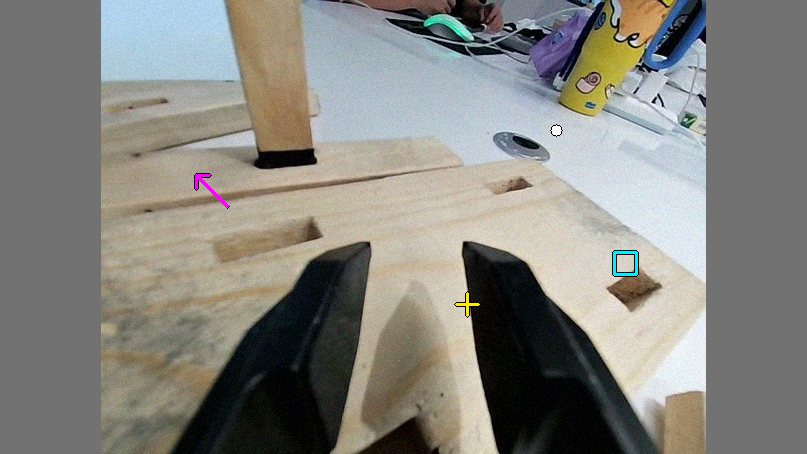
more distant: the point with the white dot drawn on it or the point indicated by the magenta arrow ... the point with the white dot drawn on it
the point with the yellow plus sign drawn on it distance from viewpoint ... 108 mm
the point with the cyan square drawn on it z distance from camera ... 148 mm
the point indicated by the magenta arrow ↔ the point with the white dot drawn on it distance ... 387 mm
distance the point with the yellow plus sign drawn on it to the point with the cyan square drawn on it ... 99 mm
